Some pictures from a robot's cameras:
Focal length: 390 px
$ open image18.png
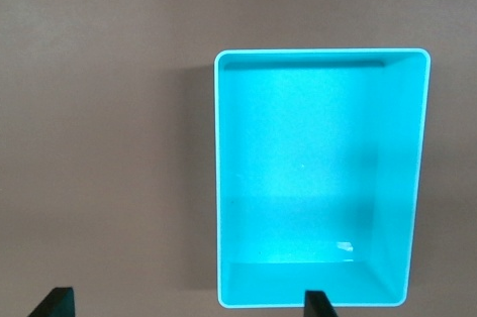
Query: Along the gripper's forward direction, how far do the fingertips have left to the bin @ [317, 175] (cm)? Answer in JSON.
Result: {"value_cm": 39}
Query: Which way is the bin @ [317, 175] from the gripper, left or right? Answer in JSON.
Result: {"value": "right"}
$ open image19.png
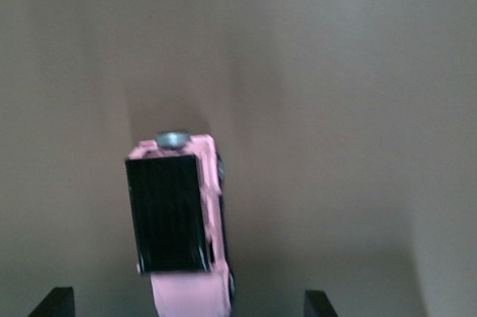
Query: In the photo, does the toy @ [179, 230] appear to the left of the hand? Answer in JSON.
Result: {"value": true}
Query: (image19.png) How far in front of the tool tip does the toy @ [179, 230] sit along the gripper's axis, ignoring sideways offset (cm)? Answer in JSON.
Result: {"value_cm": 6}
